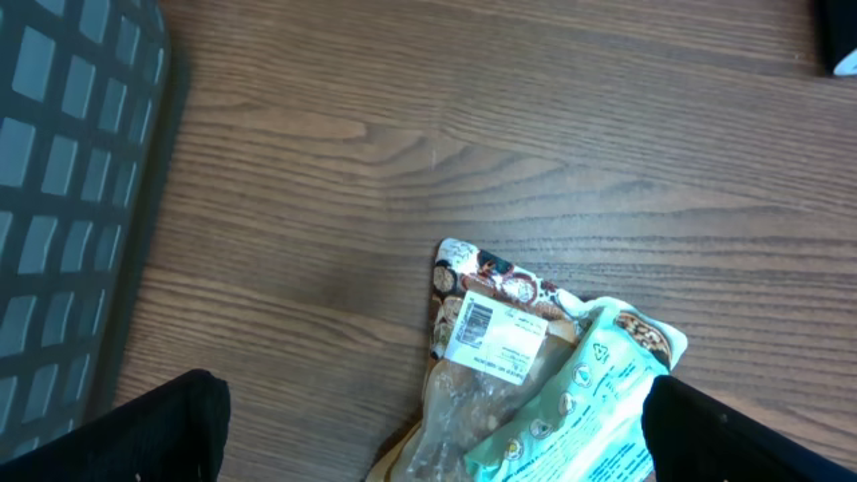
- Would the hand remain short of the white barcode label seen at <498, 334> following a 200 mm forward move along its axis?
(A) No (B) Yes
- A
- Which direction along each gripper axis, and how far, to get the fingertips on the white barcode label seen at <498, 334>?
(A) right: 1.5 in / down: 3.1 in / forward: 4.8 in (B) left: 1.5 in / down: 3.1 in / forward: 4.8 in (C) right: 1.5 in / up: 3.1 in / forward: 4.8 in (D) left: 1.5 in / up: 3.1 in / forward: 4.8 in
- A
